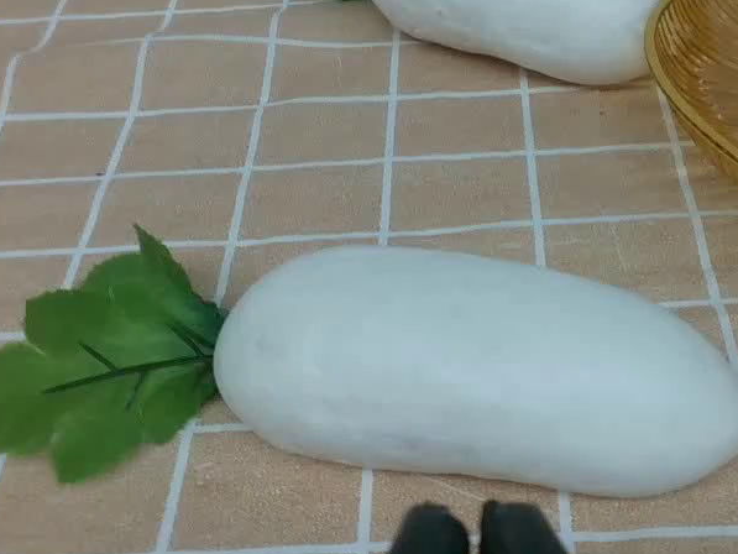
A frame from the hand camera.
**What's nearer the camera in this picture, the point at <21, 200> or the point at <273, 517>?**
the point at <273, 517>

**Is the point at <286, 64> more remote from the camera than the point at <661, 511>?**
yes

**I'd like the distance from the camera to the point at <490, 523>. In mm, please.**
about 107 millimeters

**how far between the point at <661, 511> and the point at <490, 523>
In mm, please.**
about 159 millimeters

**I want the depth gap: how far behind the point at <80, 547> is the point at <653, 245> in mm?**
about 62 millimeters

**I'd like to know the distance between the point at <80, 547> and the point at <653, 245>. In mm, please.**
about 178 millimeters

